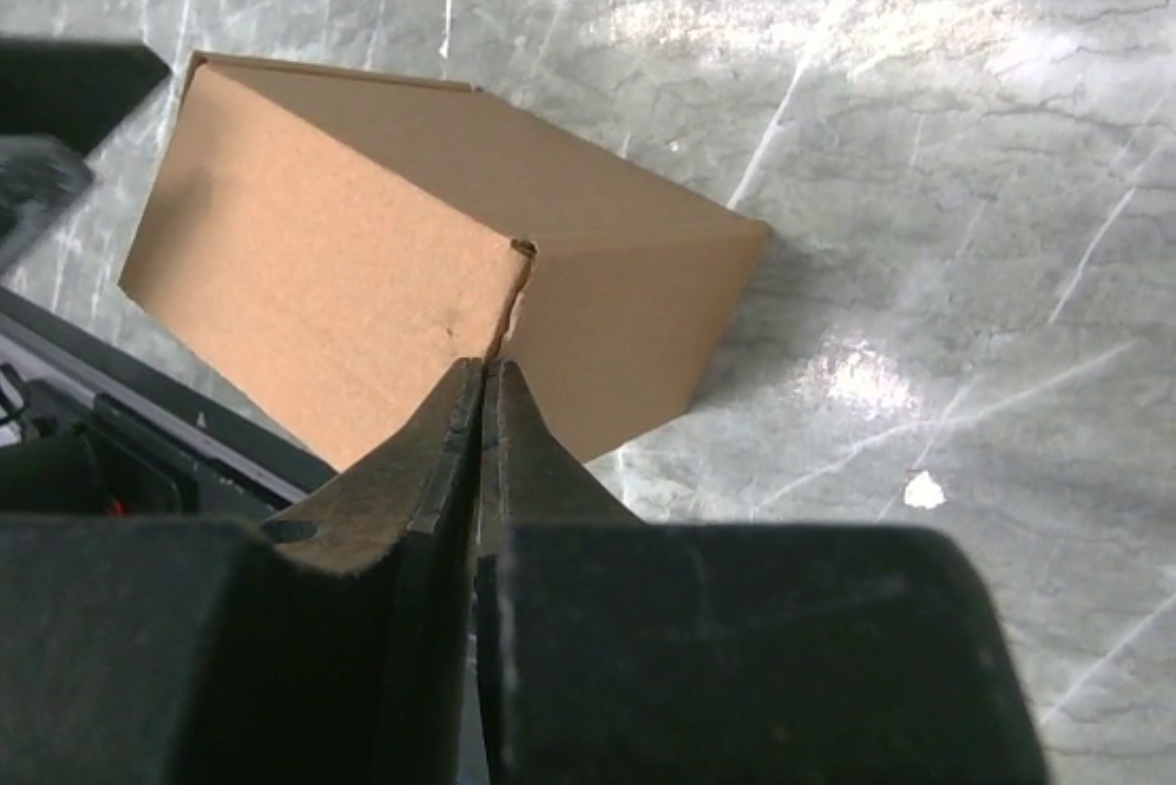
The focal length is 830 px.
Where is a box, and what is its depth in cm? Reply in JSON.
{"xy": [352, 231], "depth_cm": 16.4}
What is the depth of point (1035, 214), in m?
0.179
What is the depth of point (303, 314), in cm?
17.3
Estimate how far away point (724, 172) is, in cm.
22.4
